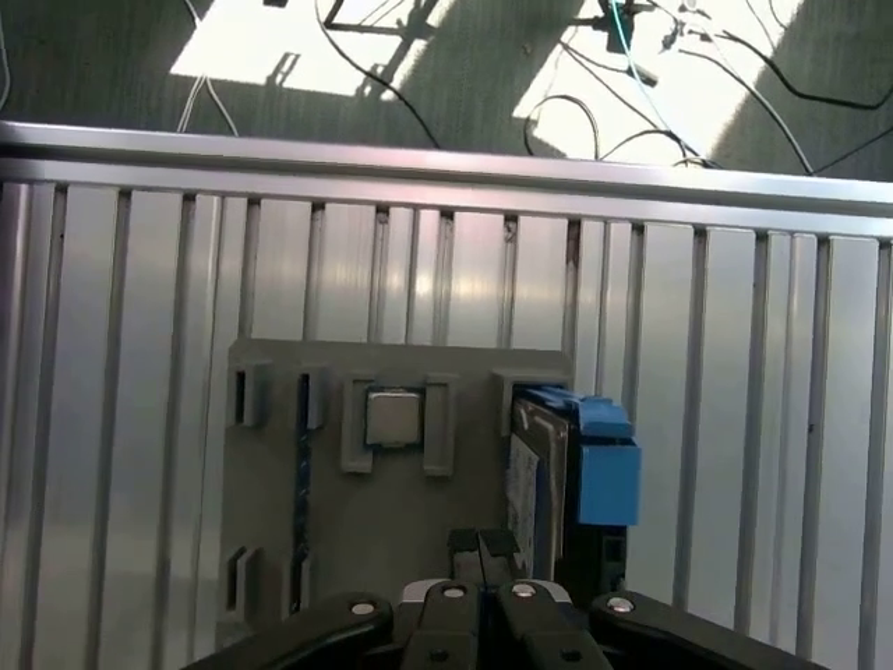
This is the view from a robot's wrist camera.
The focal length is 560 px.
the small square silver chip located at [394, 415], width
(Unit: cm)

Around 3.2 centimetres.

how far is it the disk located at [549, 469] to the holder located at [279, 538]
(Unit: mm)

Around 196 millimetres.

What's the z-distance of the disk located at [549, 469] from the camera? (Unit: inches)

Around 8.1 inches.

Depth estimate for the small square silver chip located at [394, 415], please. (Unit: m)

Around 0.322 metres.

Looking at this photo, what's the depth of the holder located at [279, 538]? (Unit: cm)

Around 32.7 centimetres.

